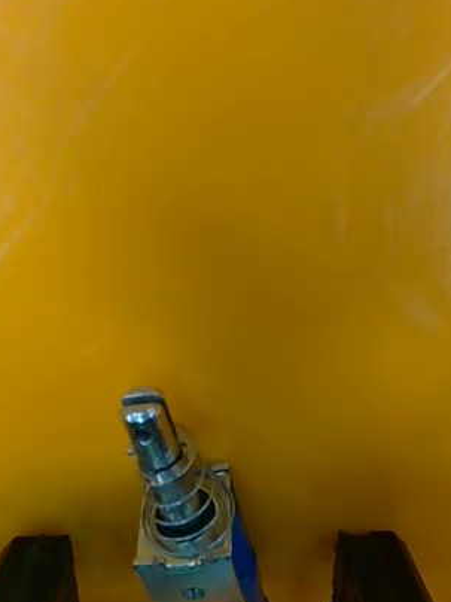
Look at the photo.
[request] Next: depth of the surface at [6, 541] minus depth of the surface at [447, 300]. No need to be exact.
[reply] approx. 25 millimetres
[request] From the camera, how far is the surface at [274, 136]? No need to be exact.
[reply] approx. 61 millimetres
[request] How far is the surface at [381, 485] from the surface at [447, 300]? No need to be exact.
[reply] approx. 36 millimetres
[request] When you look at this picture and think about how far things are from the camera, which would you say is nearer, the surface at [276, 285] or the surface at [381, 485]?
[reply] the surface at [276, 285]
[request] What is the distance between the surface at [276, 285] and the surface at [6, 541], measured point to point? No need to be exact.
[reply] approx. 67 millimetres
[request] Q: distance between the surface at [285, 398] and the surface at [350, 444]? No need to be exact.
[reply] approx. 15 millimetres
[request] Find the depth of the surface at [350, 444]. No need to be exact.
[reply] approx. 89 millimetres
